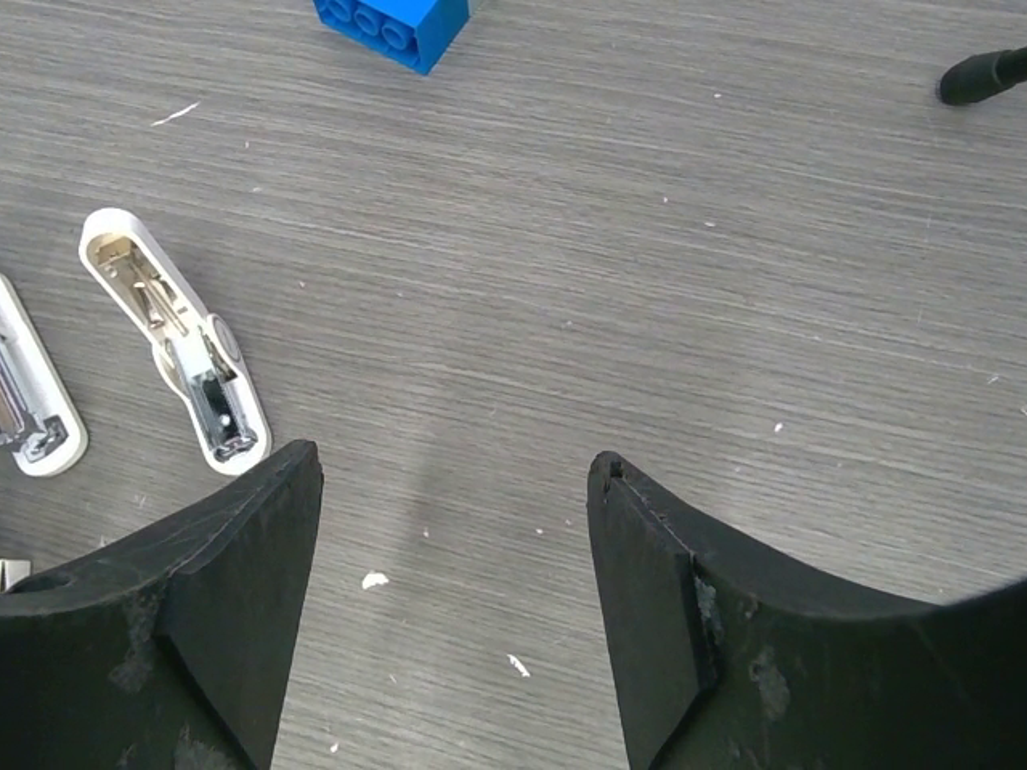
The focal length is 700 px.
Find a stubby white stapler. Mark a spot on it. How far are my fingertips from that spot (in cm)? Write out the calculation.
Where the fingertips would meet: at (450, 466), depth ≈ 14.9 cm
Stubby white stapler: at (188, 336), depth ≈ 27.9 cm
Forward = object depth − fingertip depth = 27.9 − 14.9 = 13.0 cm
Right of the fingertips ≈ -10.8 cm
Down from the fingertips ≈ -3.8 cm
Distance = √(forward² + right² + down²) = √(13.0² + (-10.8)² + (-3.8)²) = 17.3 cm
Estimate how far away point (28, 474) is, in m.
0.29
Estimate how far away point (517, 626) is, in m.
0.27
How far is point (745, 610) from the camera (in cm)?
6.6
